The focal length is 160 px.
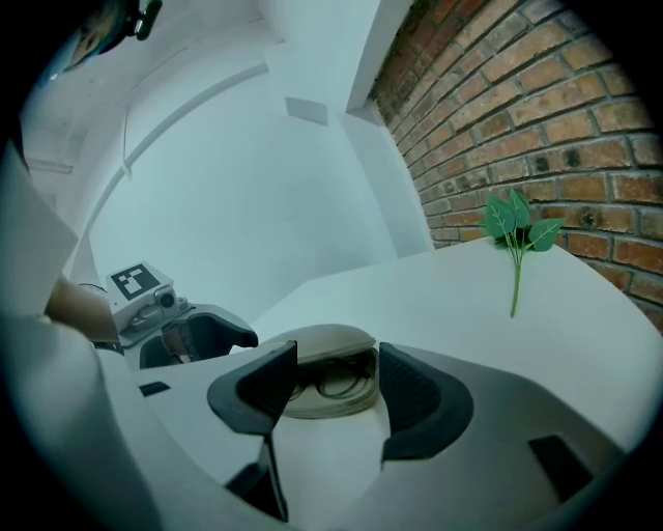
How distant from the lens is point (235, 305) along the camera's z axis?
0.815 meters

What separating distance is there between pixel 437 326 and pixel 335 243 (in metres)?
0.657

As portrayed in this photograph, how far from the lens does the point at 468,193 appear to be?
383 mm

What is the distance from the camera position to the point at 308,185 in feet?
2.396

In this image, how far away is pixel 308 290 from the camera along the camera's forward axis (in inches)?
23.05

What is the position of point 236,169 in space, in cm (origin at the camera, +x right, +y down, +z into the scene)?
(-52.5, -52.2, 68.5)

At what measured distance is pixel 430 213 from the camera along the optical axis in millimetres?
609

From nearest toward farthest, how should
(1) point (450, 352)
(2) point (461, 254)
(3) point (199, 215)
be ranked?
(1) point (450, 352) < (2) point (461, 254) < (3) point (199, 215)

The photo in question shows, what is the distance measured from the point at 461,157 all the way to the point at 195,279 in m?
1.378

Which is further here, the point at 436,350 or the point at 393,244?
the point at 393,244

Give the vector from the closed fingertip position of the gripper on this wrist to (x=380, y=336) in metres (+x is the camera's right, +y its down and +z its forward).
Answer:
(0.075, 0.050, 0.106)

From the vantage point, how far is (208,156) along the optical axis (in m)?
0.649

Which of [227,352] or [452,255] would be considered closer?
[227,352]

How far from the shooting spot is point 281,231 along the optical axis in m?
0.763

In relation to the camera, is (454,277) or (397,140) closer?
(454,277)

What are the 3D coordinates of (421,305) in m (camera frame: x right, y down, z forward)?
(0.143, 0.065, 0.232)

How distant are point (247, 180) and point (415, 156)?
81.5cm

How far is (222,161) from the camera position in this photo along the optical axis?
667mm

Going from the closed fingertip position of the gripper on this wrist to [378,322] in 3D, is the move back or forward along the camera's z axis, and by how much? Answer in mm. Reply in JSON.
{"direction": "forward", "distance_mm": 140}

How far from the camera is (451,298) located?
0.691 ft

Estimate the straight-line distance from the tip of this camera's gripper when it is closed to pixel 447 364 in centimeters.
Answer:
7.9

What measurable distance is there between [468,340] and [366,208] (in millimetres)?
733

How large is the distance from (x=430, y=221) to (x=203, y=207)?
1.188m

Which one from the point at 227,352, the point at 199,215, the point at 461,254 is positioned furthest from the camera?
the point at 199,215

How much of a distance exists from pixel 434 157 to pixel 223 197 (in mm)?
1004

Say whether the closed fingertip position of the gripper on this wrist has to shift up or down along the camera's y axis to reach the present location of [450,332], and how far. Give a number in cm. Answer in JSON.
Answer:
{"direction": "down", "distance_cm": 2.9}

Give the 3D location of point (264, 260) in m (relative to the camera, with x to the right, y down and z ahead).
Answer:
(-0.365, -0.027, 0.782)
